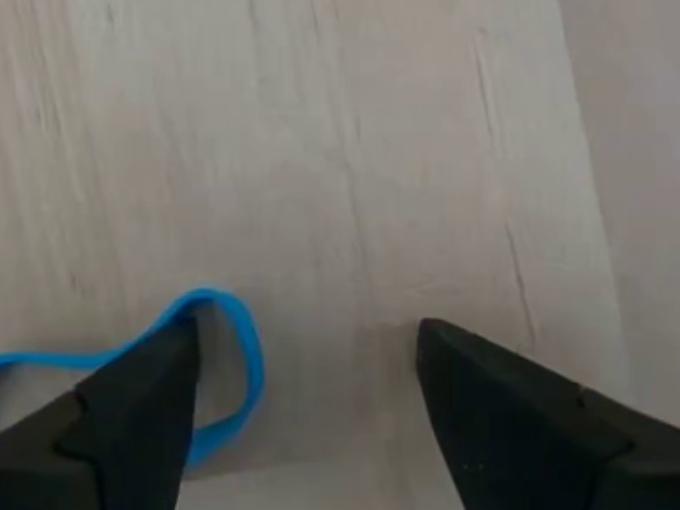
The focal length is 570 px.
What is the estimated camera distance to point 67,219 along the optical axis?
0.305 ft

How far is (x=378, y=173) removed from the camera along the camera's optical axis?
3.94 inches

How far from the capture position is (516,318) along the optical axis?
0.105m

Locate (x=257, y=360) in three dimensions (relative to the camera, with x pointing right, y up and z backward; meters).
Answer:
(-0.015, -0.018, -0.099)

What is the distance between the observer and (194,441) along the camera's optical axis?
0.099 metres

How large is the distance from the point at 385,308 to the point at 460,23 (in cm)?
5.1

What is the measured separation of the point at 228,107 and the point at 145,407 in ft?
0.172

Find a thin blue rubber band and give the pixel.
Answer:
[231, 336]

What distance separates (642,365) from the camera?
0.354ft

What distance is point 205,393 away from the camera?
0.325 feet

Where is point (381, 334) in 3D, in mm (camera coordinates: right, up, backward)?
(7, -14, -101)

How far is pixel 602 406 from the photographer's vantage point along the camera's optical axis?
0.255 ft

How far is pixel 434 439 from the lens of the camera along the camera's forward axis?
10.4 cm

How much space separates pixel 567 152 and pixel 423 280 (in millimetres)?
33

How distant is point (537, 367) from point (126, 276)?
0.221 ft
